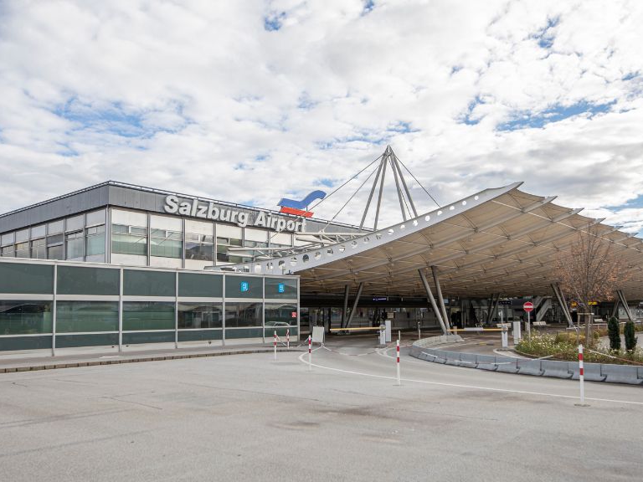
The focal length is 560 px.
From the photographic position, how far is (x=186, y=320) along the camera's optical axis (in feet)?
91.9

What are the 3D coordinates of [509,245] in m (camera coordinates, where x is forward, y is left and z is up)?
(40.86, -13.87, -0.34)

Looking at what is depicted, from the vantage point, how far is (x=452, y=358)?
2218 centimetres

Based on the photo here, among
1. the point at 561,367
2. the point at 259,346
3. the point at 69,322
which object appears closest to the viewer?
the point at 561,367

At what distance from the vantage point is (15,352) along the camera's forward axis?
21.8 metres

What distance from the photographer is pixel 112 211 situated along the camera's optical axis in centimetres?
3917

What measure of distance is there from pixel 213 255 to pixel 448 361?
89.5ft

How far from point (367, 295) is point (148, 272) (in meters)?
36.4

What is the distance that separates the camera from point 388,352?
28095 mm

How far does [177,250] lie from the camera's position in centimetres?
4313

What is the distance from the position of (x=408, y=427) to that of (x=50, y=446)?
5.17 m

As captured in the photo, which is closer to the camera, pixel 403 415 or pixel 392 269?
pixel 403 415

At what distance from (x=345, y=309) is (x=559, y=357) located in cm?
2898

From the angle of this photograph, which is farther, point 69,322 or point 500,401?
point 69,322

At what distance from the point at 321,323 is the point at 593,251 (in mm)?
32168

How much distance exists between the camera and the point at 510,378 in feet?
55.5

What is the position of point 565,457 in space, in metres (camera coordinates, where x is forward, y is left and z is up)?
(6.92, -3.06, -2.71)

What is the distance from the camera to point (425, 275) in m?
47.1

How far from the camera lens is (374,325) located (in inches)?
2475

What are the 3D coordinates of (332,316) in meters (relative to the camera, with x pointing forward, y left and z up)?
(59.74, -1.21, -8.13)

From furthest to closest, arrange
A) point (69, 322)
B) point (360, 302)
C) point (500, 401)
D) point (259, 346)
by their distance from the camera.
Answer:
point (360, 302) > point (259, 346) > point (69, 322) > point (500, 401)

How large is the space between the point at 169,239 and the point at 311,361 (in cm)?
2397

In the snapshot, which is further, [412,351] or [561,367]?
[412,351]
